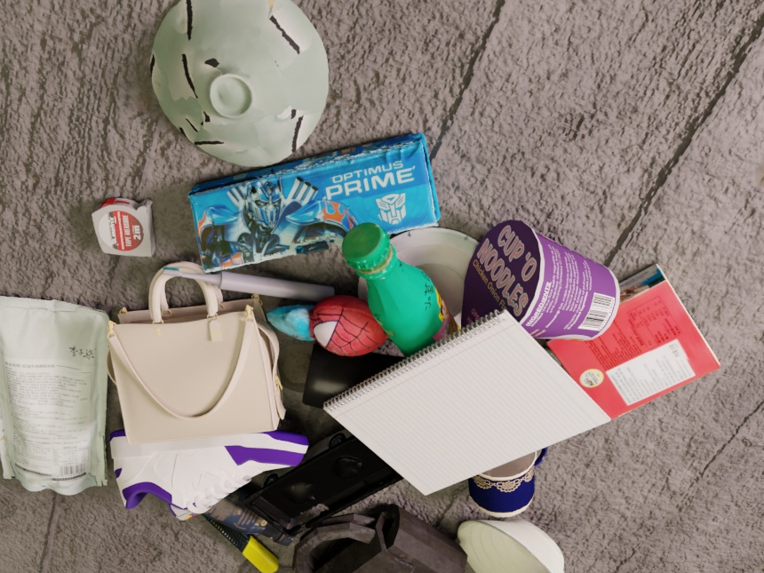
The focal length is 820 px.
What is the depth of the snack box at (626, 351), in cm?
91.8
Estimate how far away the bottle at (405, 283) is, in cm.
81.8
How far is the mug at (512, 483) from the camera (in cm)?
101.0
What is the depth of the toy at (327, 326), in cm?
88.0
